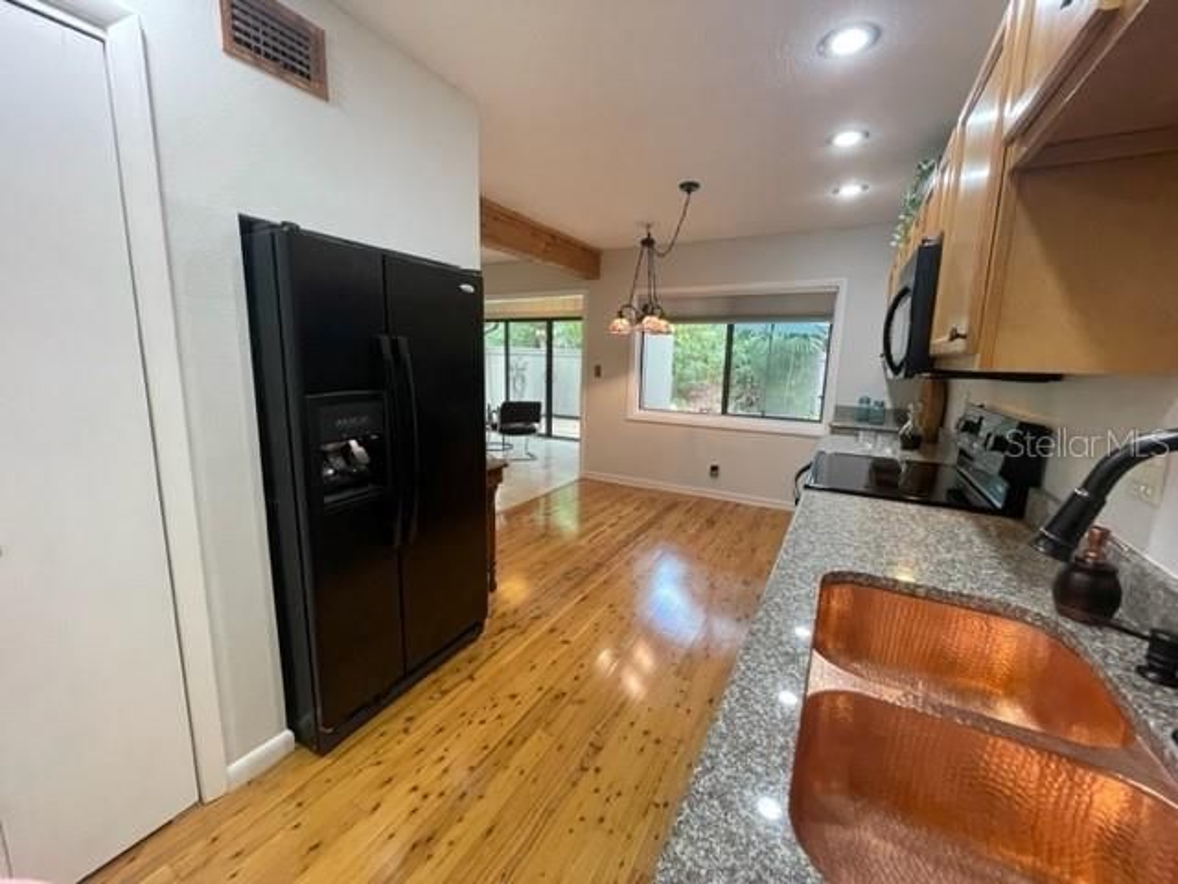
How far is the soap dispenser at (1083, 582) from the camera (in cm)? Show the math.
Opposite edges: (1092, 525), (1092, 626)
Actual size ≈ 19.2 cm
Apparent size = 626 - 525 = 101 px
Focal length ≈ 500 px
Distance = focal length * actual size / apparent size = 500 * 19.2 / 101 = 95.0 cm
